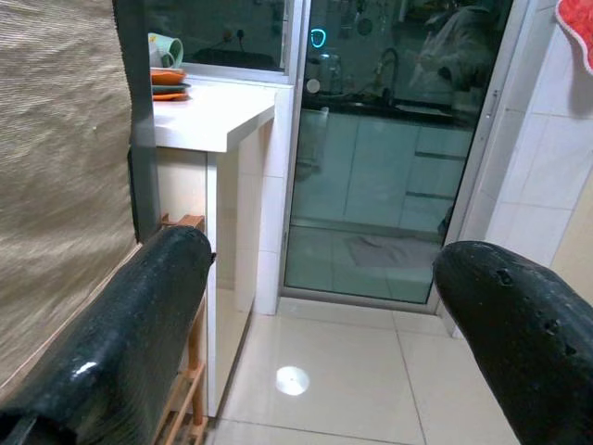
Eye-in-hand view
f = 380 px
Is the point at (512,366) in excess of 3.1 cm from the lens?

yep

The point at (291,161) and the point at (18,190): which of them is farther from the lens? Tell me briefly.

The point at (291,161) lies farther out.

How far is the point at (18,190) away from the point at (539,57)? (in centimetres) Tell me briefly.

107.4 cm

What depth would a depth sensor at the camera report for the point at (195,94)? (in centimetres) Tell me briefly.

Estimated at 93.4 cm.

